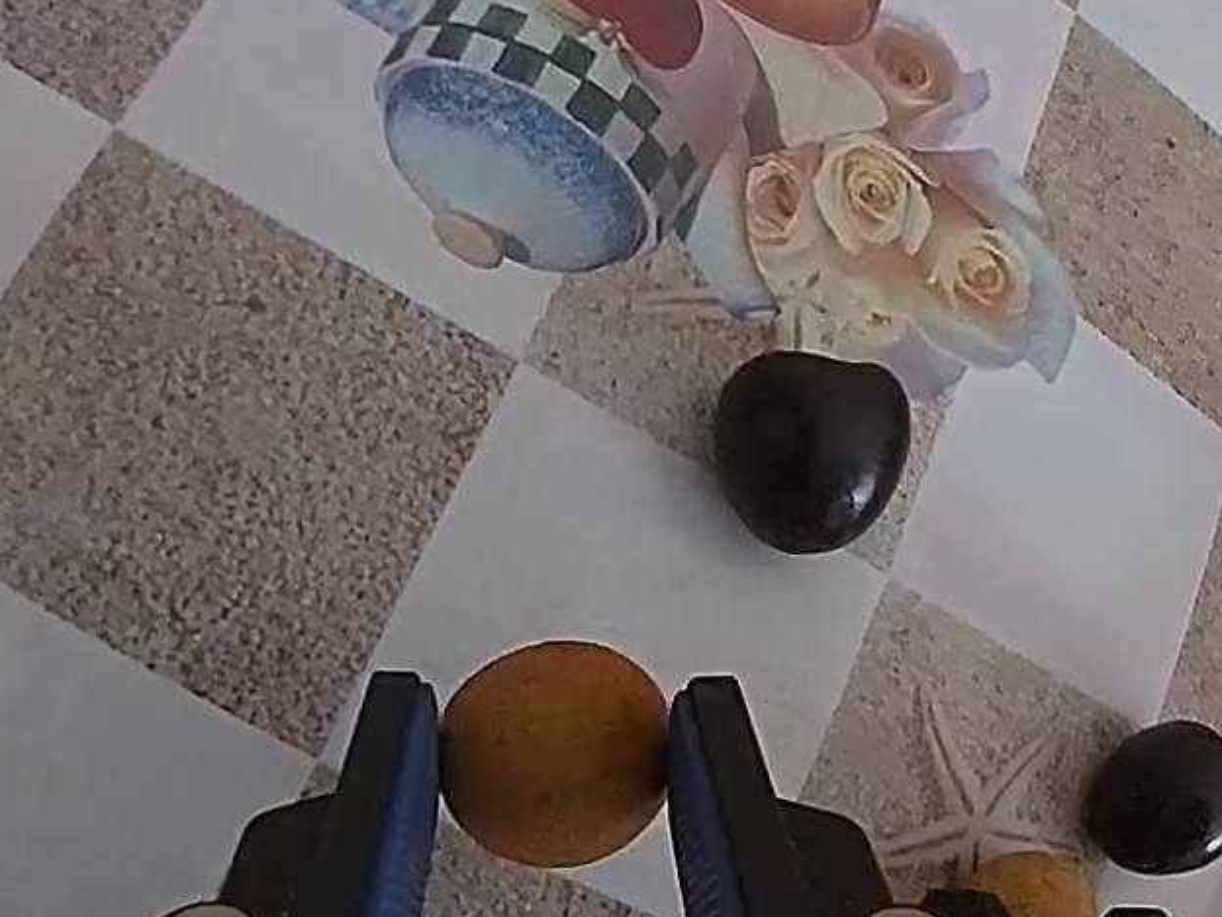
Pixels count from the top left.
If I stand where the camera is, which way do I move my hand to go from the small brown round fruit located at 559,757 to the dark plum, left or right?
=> right
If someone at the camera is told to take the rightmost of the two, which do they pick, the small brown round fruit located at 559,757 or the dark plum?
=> the dark plum
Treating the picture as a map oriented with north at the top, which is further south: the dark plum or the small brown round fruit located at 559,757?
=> the small brown round fruit
